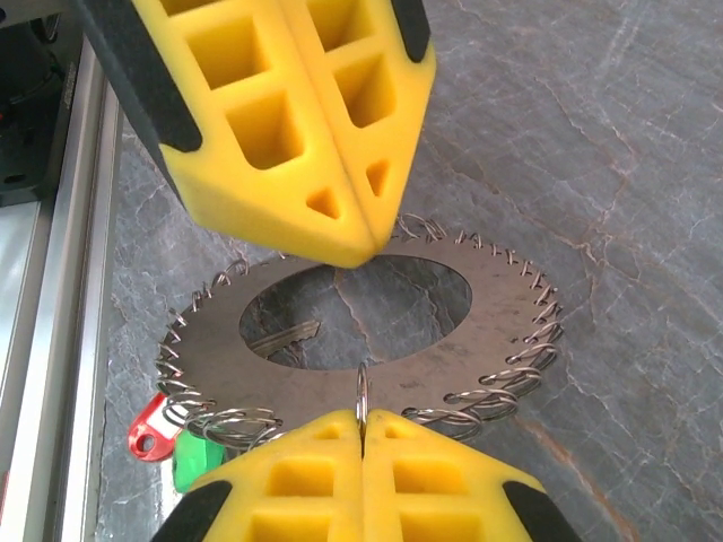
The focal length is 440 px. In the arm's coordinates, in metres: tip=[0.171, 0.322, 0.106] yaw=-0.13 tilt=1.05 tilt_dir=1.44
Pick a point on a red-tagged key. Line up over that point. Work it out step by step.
Red-tagged key: pixel (151, 434)
Going straight down, the gripper lands at: (366, 493)
Error right in the image ≈ -0.087 m
Error up in the image ≈ 0.020 m
Image right, in the arm's axes = (cos(yaw), sin(yaw)) = (cos(-0.13), sin(-0.13)) = (0.992, -0.130)
Image up, in the arm's axes = (-sin(yaw), cos(yaw)) = (0.130, 0.992)
Move = error right × image right + error up × image up = -0.087 × (0.992, -0.130) + 0.020 × (0.130, 0.992) = (-0.084, 0.031) m
Goal = tip + move = (0.171, 0.322) + (-0.084, 0.031) = (0.087, 0.353) m
Length of the move = √((-0.084)² + 0.031²) = 0.090 m
Lined up to begin with (within 0.02 m)? 0.090 ≥ 0.02, so no
